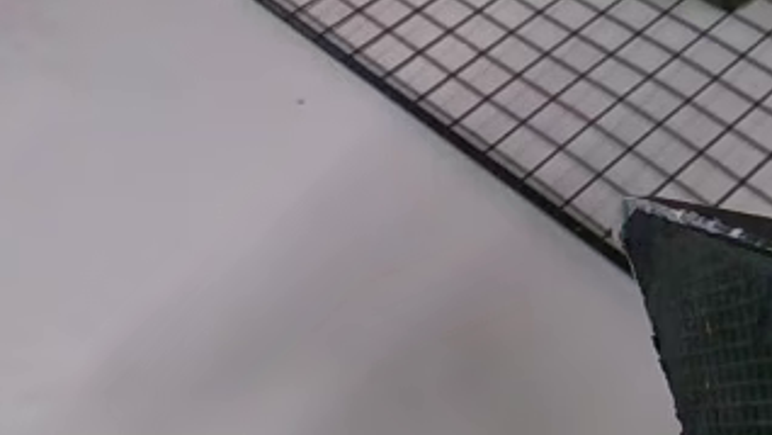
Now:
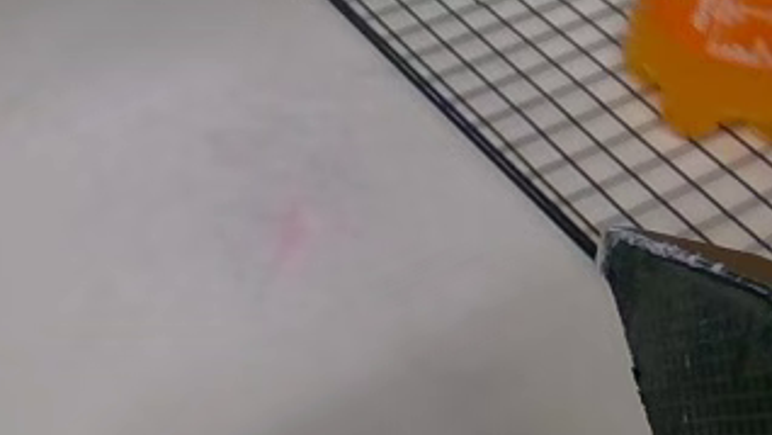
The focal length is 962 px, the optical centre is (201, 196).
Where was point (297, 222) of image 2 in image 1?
out of view
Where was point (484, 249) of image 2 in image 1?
out of view
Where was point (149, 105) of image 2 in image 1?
out of view
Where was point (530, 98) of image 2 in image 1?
out of view
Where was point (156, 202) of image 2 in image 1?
out of view
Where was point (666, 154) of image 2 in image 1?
out of view
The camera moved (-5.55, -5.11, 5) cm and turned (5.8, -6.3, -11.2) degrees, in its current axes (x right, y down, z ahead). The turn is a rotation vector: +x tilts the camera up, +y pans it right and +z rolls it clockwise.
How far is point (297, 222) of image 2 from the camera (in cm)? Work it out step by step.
Match in image 1: out of view, so can't triangulate
Depth by eye ≈ 27.4 cm
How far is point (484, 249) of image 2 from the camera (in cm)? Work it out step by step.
Match in image 1: out of view, so can't triangulate
Depth by eye ≈ 26.3 cm
